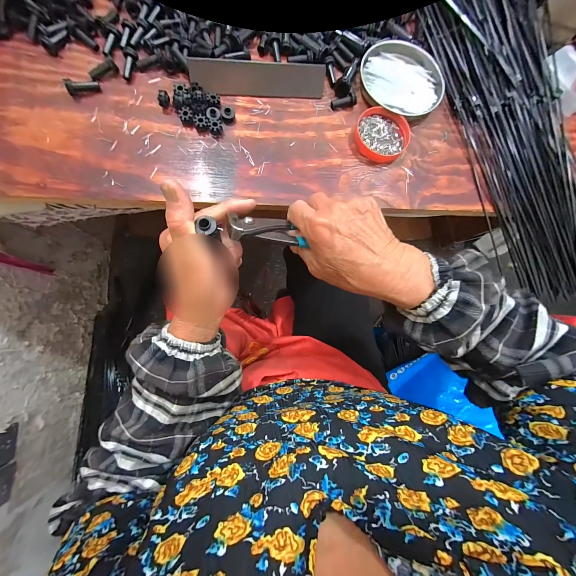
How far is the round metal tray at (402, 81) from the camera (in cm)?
38.7
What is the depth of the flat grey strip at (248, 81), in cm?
35.3
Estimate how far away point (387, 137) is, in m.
0.359
